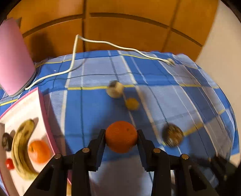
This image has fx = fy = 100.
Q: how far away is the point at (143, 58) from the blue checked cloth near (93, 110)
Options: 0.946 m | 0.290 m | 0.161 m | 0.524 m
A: 0.290 m
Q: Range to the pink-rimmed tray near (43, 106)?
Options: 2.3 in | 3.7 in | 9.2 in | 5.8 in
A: 5.8 in
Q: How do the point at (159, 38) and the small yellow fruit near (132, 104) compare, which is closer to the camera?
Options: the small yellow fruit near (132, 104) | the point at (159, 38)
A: the small yellow fruit near (132, 104)
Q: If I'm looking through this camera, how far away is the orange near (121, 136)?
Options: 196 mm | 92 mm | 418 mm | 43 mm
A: 92 mm
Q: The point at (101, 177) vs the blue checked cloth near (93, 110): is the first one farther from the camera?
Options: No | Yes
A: No
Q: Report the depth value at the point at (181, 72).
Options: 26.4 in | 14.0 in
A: 14.0 in
